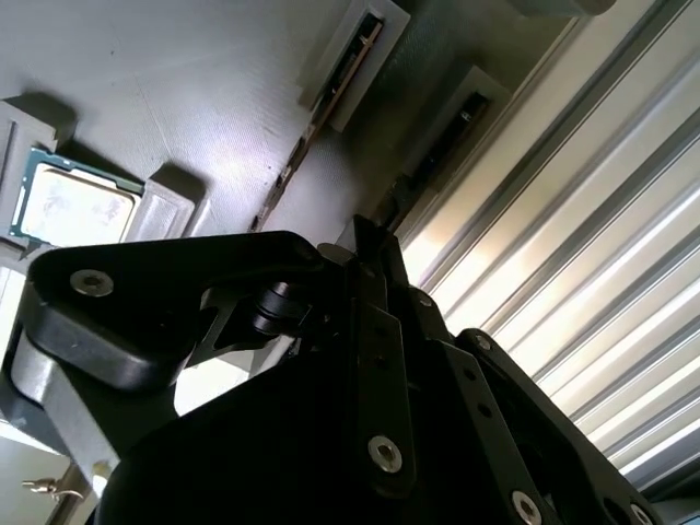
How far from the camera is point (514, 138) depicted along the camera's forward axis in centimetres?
15.4

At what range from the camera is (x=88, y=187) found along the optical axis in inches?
5.78

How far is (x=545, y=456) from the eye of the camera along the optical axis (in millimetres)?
90

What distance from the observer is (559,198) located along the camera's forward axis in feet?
0.544

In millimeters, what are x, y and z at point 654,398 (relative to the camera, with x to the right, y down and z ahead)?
(159, 71, 222)

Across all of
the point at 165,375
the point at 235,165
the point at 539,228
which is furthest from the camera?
the point at 539,228

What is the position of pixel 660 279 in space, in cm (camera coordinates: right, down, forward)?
(13.5, 0.8, 18.5)

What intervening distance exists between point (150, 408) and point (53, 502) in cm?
45.8

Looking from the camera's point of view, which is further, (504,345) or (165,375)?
(504,345)

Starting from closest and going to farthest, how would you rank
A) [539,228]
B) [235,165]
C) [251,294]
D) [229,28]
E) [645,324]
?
[251,294] < [229,28] < [235,165] < [539,228] < [645,324]

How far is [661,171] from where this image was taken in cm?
16.0

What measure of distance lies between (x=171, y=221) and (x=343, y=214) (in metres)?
0.062

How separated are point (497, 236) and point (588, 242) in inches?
1.52

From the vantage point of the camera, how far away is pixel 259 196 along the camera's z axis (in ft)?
0.518

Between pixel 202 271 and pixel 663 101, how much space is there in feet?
0.529

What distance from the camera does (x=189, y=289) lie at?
0.273ft

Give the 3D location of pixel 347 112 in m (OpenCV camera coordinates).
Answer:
(0.000, -0.042, 0.122)

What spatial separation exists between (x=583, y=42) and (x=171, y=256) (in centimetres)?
14.1

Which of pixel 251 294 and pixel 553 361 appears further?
pixel 553 361

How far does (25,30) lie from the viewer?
0.426 feet

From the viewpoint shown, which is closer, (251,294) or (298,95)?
(251,294)

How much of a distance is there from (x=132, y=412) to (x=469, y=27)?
13.4 cm

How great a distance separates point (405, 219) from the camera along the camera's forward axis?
0.554ft
